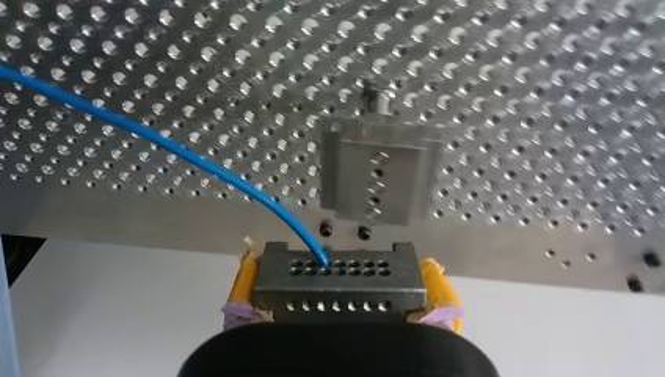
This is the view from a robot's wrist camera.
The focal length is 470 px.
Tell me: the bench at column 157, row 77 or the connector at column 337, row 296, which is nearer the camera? the connector
